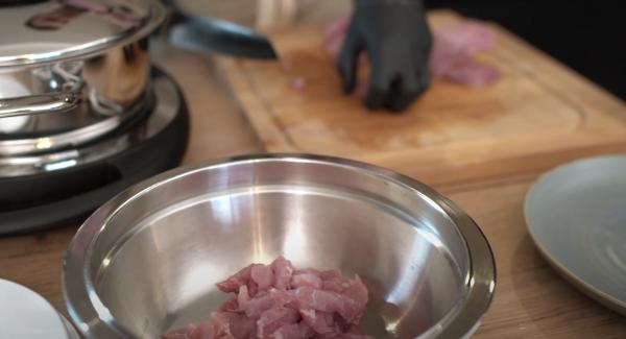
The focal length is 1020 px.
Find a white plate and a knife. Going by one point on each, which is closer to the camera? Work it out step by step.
White plate: pixel (584, 224), depth ≈ 90.3 cm
Knife: pixel (218, 37), depth ≈ 109.3 cm
Comparison: 90.3 < 109.3
Answer: white plate
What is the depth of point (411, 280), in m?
0.828
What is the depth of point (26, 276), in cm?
86.5
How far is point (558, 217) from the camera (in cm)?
90.7
